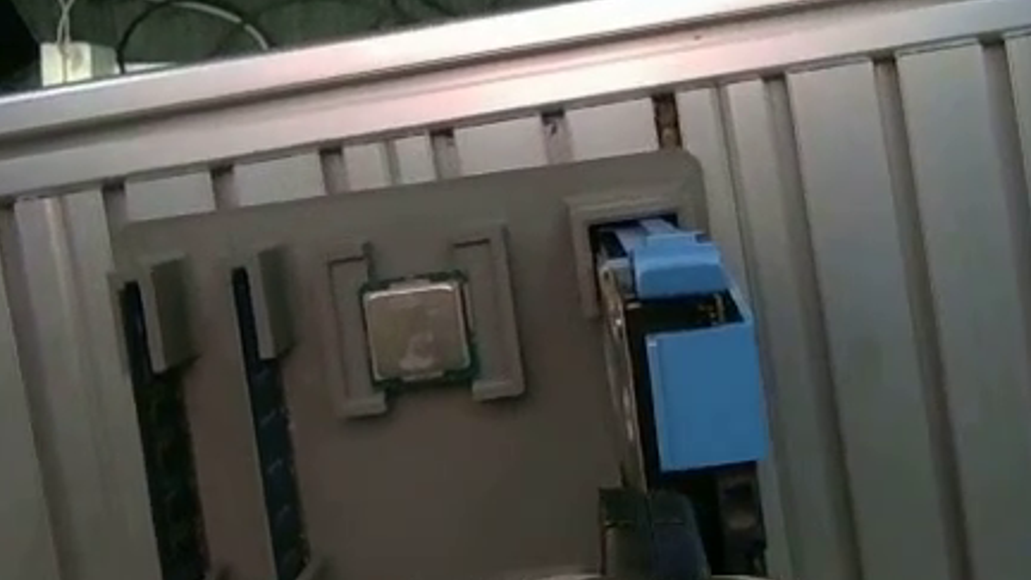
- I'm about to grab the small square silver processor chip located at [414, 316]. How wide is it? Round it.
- roughly 0.03 meters
